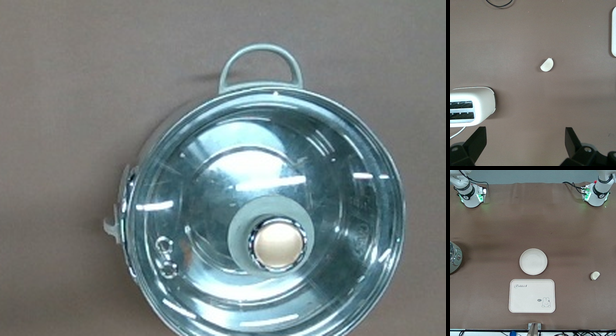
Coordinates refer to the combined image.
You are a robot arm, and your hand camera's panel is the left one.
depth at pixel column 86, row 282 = 58.6 cm.
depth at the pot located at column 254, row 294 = 52.8 cm.
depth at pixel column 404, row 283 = 62.7 cm.
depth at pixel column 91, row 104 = 57.4 cm.
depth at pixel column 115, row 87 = 57.6 cm.
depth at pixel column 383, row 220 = 49.6 cm.
